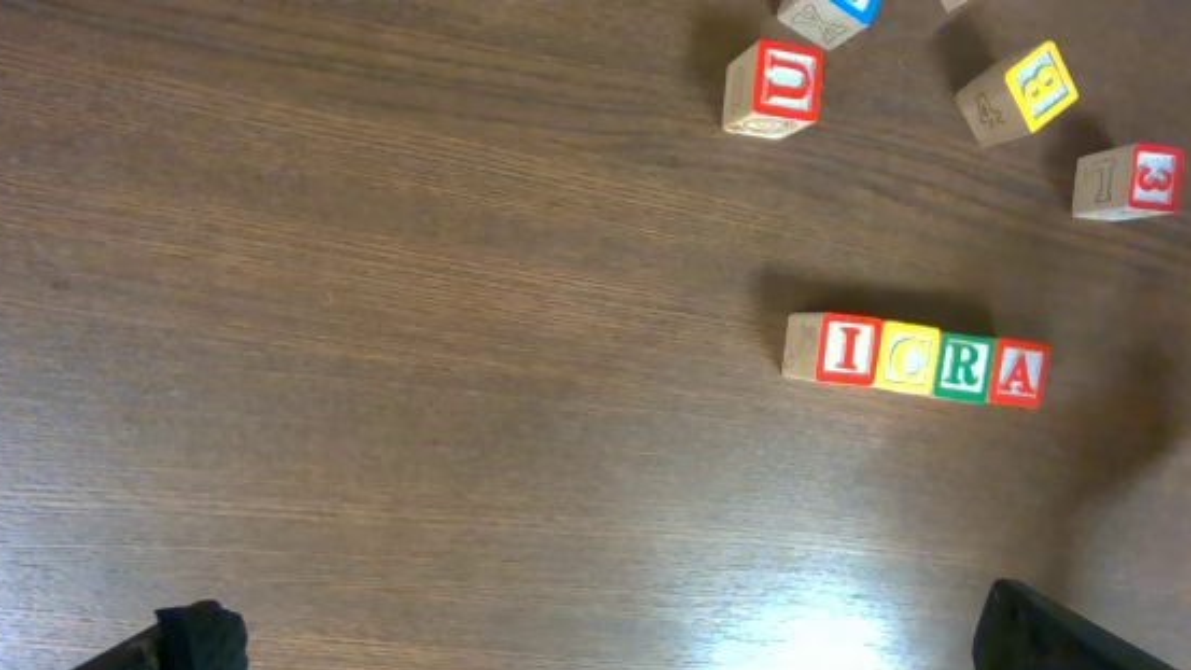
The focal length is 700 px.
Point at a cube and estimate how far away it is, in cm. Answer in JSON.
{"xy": [1131, 175], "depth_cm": 32.9}
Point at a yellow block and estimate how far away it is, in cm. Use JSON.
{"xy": [912, 343], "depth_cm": 31.1}
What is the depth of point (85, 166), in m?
0.260
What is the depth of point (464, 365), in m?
0.299
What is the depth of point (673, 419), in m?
0.322
